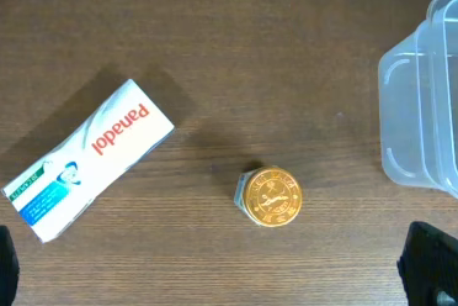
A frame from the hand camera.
**Question:** Compared with panning left, does panning the camera right carry less or more chance of the white Panadol box near (59, 184) blocking the middle of the view?
A: more
B: less
**Answer:** B

**Question:** Suppose the picture is shown in a mirror. Does the white Panadol box near (59, 184) then appear on the right?
A: no
B: yes
**Answer:** B

